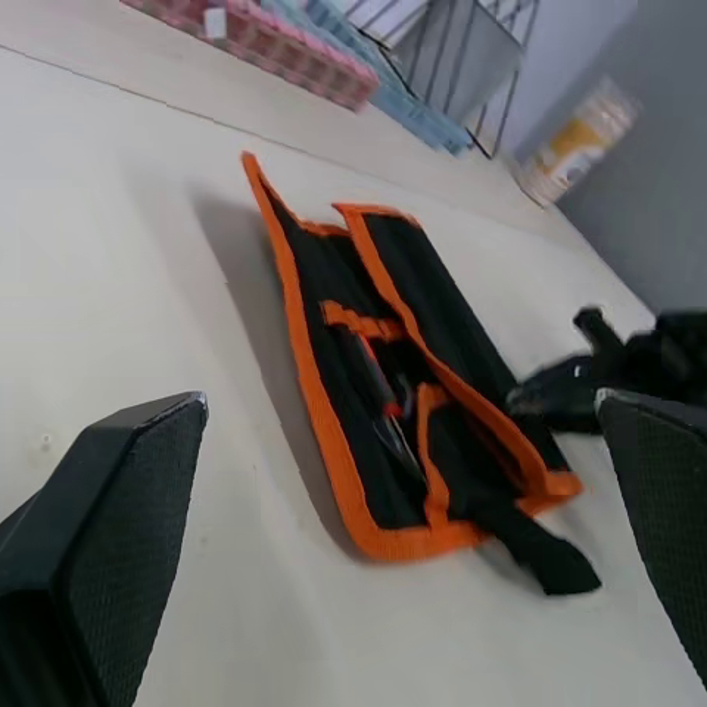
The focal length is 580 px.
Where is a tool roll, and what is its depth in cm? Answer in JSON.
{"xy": [405, 379], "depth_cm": 24.0}
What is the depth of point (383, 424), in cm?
21.0
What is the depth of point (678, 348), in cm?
24.3
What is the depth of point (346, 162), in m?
0.39
